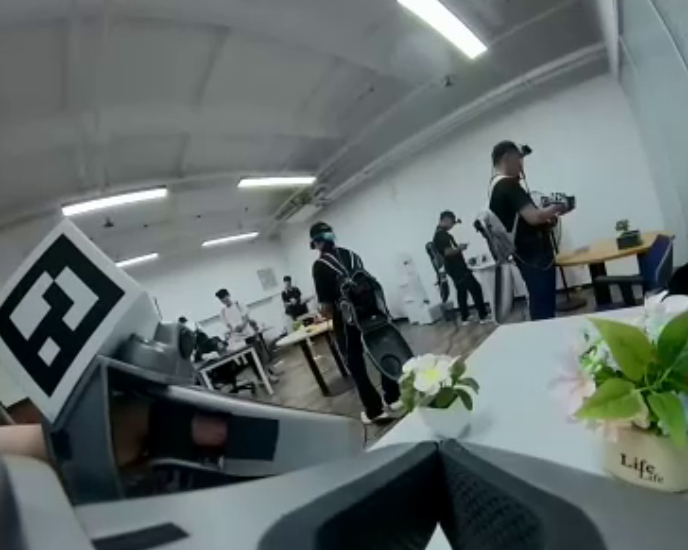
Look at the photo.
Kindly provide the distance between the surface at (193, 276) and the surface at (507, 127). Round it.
Approximately 20ft
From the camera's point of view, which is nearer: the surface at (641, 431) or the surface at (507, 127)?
The surface at (641, 431)
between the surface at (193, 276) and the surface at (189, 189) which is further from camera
The surface at (193, 276)
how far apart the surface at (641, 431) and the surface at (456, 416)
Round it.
Approximately 1ft
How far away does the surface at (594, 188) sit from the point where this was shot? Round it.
Approximately 8ft
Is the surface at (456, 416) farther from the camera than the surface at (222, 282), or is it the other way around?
The surface at (222, 282)
